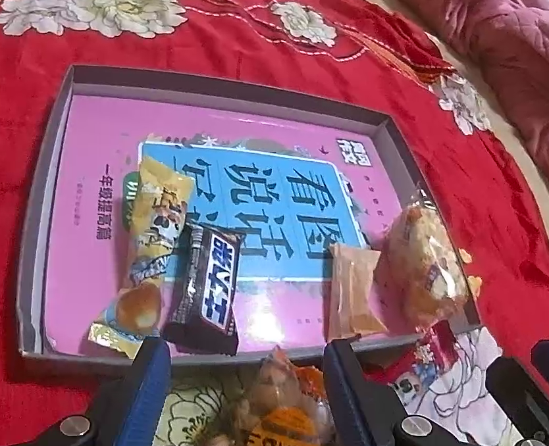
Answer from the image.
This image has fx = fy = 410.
> what depth is the point at [89, 343] at
Approx. 0.190 metres
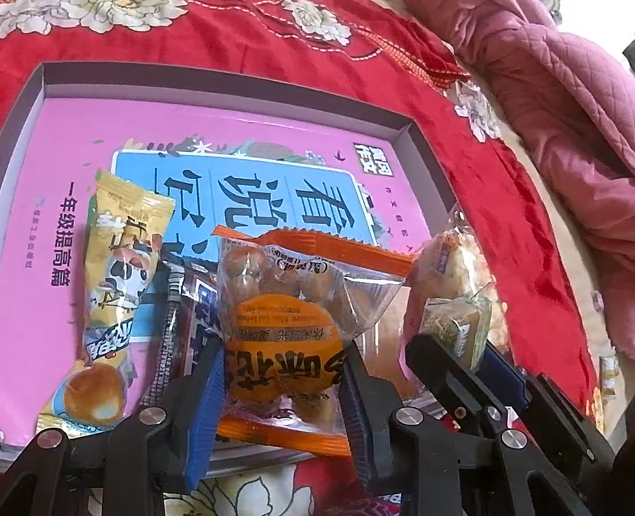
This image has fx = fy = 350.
> what depth is the point at [198, 226] at
Approx. 0.182 metres
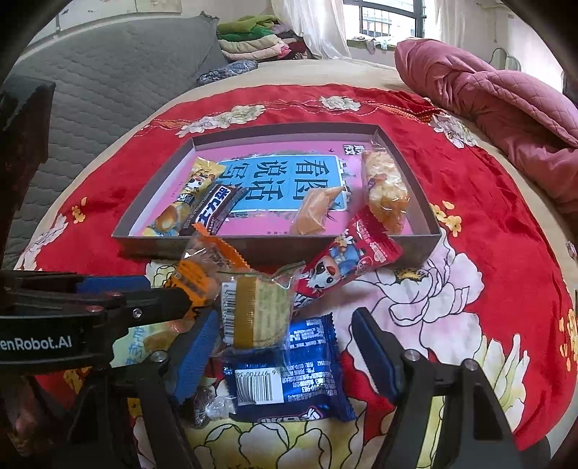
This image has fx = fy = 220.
> what depth is the point at [120, 209] at
Approx. 0.256 metres
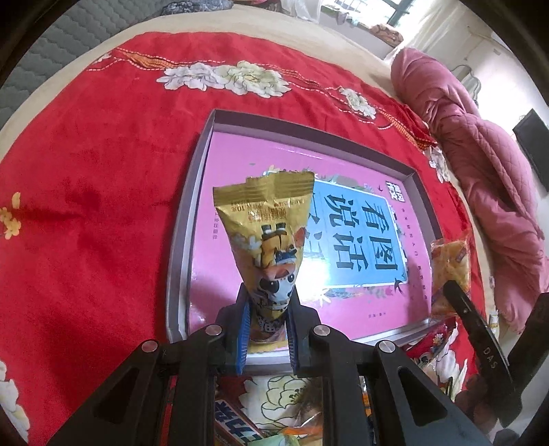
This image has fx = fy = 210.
> what depth is the point at [440, 195] at
Approx. 0.330 metres
